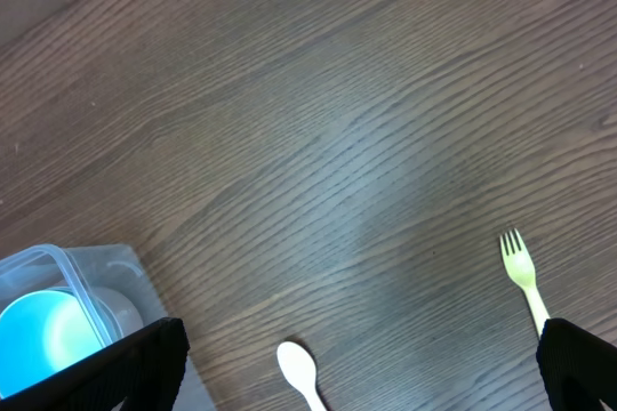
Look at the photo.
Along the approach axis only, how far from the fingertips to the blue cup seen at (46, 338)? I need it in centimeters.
20.6
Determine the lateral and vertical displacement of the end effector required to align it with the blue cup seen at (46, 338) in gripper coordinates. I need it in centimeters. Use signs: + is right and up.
(-31.4, -20.5)
